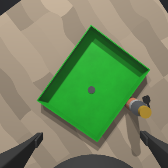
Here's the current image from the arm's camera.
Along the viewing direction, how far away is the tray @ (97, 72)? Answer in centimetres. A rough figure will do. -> Roughly 42 centimetres.
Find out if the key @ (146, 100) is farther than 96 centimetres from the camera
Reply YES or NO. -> NO.
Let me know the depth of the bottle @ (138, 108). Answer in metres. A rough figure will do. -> The camera is 0.32 metres from the bottle @ (138, 108).
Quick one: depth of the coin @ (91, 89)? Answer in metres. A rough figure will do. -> Its depth is about 0.42 metres.
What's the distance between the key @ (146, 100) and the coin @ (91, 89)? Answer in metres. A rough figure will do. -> About 0.19 metres apart.
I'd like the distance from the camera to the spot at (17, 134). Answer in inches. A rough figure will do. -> Approximately 17 inches.
